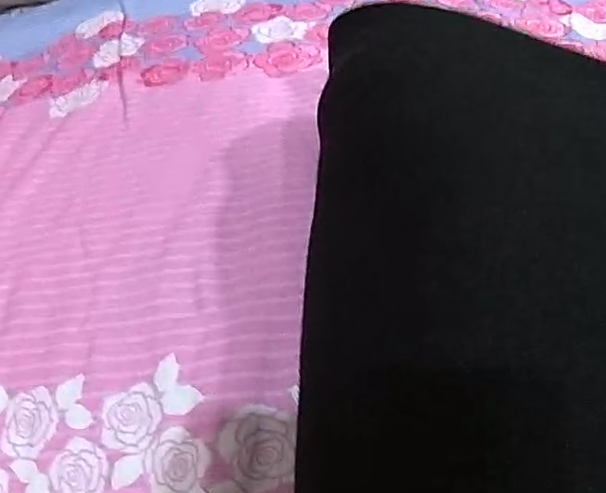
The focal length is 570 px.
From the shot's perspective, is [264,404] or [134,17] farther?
[134,17]

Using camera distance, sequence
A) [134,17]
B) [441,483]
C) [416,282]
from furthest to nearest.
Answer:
[134,17], [416,282], [441,483]

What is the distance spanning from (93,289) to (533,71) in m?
0.167

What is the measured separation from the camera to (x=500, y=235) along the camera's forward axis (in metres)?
0.132

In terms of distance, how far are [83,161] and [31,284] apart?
0.076 metres

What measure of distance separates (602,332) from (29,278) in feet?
0.664

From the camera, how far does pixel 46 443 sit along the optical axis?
16.0cm

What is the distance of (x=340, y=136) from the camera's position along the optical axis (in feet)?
0.552

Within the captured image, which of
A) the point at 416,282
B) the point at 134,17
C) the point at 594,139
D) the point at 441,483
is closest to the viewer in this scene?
the point at 441,483

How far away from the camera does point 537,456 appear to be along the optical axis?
10.4 centimetres

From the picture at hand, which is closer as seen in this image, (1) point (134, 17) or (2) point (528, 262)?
(2) point (528, 262)

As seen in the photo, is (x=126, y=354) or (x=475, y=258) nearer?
(x=475, y=258)

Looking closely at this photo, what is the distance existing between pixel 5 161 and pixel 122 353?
0.163 m

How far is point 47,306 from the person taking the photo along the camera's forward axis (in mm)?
199

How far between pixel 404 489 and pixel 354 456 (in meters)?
0.013

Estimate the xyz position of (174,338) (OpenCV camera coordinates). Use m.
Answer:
(-0.042, 0.028, 0.181)

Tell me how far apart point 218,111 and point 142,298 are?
113mm

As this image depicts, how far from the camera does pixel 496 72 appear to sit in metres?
0.163

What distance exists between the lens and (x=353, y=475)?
111mm

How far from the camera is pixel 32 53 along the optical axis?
1.221ft

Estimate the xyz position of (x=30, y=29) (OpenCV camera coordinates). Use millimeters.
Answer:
(-229, -187, 408)

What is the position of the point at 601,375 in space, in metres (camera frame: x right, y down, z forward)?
(0.068, 0.028, 0.115)

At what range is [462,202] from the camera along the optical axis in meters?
0.137
